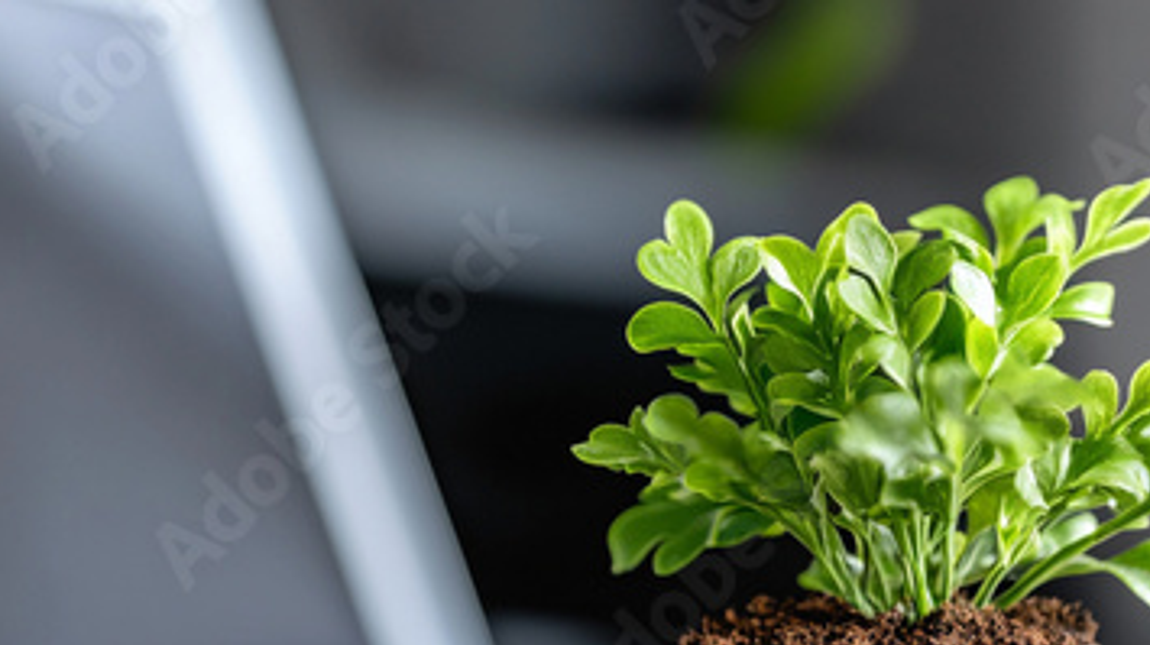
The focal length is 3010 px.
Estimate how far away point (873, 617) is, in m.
0.660
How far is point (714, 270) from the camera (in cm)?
65.0
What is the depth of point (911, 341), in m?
0.639
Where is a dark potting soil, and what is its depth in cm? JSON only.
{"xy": [885, 630], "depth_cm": 65.0}
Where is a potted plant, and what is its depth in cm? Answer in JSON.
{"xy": [921, 529], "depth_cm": 65.3}
